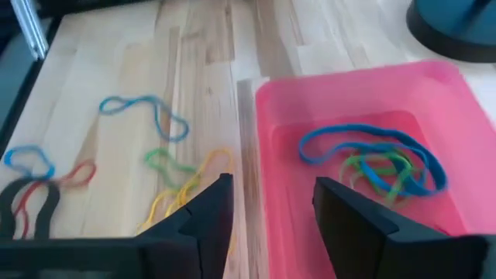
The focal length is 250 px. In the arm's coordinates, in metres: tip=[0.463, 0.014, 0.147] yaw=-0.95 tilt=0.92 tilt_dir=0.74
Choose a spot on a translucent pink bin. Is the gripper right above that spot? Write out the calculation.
Translucent pink bin: pixel (412, 98)
Spot straight below the gripper: (289, 241)
Error right in the image: about 0.145 m
Error up in the image: about 0.141 m
Image right, in the arm's axes = (cos(yaw), sin(yaw)) = (cos(-0.95), sin(-0.95)) = (0.582, -0.813)
Image up, in the arm's axes = (-sin(yaw), cos(yaw)) = (0.813, 0.582)
Move = error right * image right + error up * image up = 0.145 * (0.582, -0.813) + 0.141 * (0.813, 0.582) = (0.199, -0.036) m
Goal = tip + move = (0.463, 0.014) + (0.199, -0.036) = (0.662, -0.022) m
Distance to move = sqrt(0.199^2 + (-0.036)^2) = 0.202 m
Lined up (within 0.02 m)? 0.202 >= 0.02, so no
